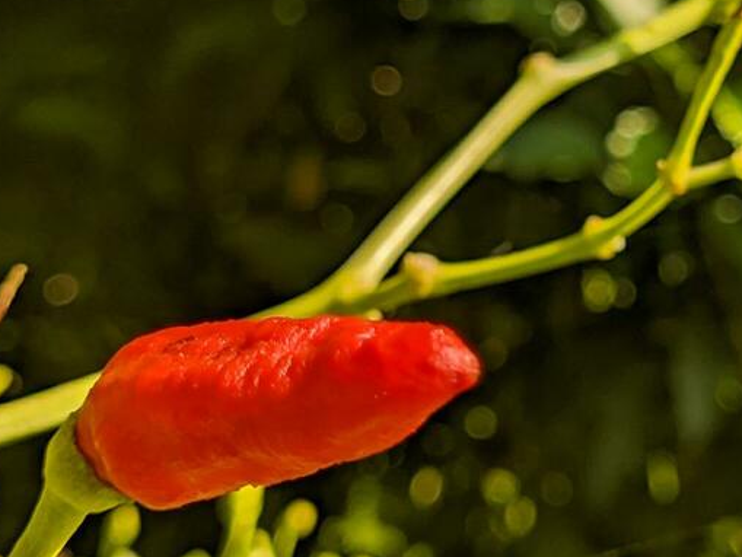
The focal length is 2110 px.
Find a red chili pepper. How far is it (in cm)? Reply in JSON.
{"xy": [263, 403], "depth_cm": 14.2}
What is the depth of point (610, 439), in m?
0.290
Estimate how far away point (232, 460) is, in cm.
14.5
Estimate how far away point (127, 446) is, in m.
0.149
